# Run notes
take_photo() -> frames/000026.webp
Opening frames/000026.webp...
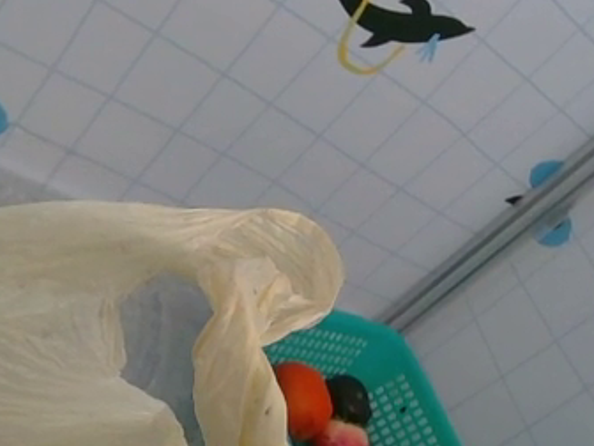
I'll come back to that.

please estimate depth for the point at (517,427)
around 82.4 cm

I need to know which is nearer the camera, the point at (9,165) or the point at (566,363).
the point at (9,165)

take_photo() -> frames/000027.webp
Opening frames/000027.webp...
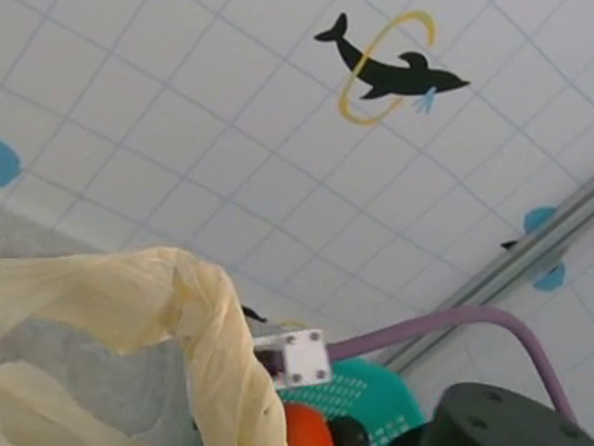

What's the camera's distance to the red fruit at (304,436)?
around 65.3 cm

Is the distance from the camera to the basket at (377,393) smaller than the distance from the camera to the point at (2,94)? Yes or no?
no

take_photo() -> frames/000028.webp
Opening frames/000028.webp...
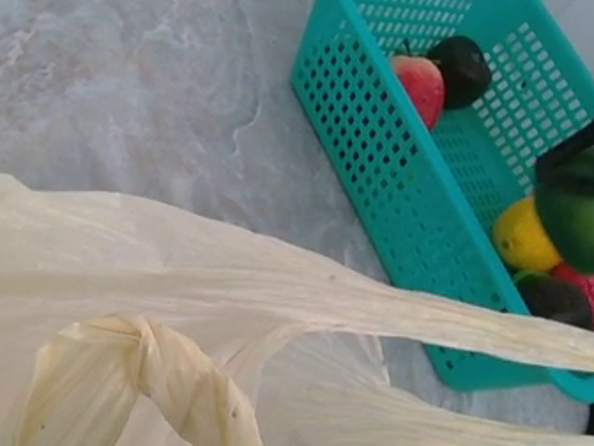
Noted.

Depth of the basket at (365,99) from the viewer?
around 47.8 cm

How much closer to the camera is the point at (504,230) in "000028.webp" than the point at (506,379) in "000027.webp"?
32.5 cm

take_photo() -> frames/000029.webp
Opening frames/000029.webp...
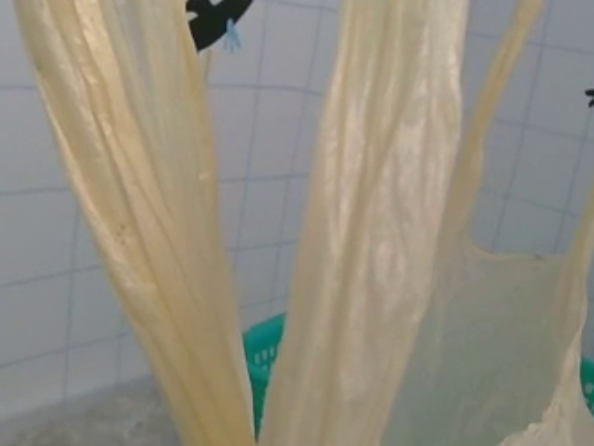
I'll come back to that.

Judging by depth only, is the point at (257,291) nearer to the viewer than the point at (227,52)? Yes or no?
no

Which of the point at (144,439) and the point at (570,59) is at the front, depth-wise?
the point at (144,439)

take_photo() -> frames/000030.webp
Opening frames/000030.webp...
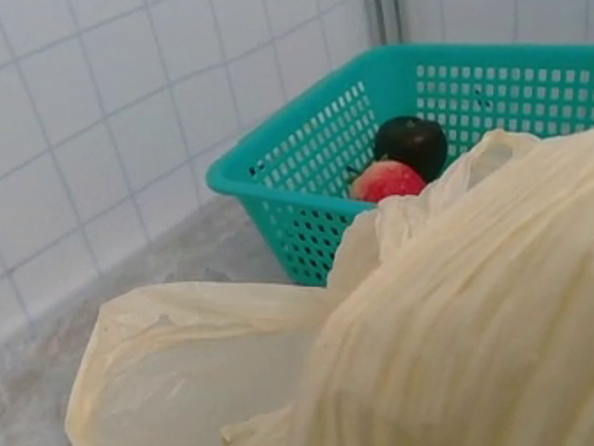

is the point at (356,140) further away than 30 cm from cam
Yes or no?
yes

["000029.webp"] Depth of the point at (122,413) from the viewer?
around 61.0 cm

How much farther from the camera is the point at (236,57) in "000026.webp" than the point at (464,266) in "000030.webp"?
60.4 cm

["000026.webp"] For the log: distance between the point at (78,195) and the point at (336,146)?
around 28.9 cm

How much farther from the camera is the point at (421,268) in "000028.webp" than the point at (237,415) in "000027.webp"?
38.0 cm

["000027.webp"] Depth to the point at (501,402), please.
around 24.1 cm

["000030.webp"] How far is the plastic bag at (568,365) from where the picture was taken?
around 6.7 cm

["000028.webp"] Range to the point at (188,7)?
around 54.7 cm

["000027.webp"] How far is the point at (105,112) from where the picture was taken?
around 67.1 cm

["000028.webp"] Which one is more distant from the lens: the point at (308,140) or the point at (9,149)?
the point at (308,140)

